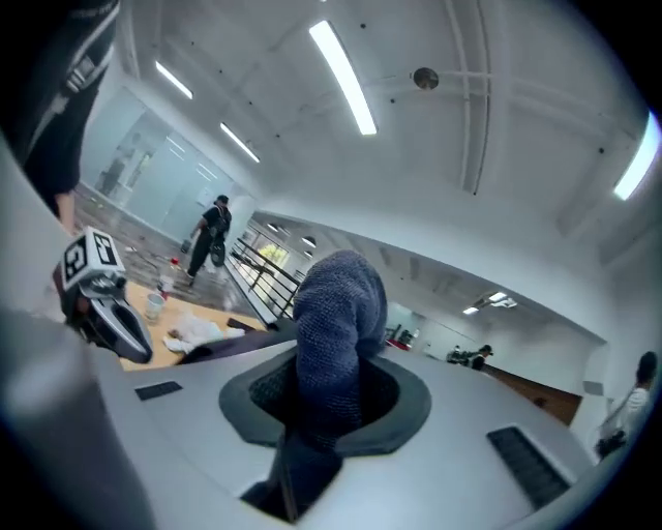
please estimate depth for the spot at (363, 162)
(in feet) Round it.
I'd say 9 feet.
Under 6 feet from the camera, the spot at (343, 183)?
no
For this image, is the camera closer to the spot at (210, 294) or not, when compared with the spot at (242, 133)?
yes
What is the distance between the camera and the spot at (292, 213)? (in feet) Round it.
Roughly 12 feet.
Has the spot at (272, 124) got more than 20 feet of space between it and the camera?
no
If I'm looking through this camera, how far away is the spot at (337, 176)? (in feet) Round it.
11 feet.
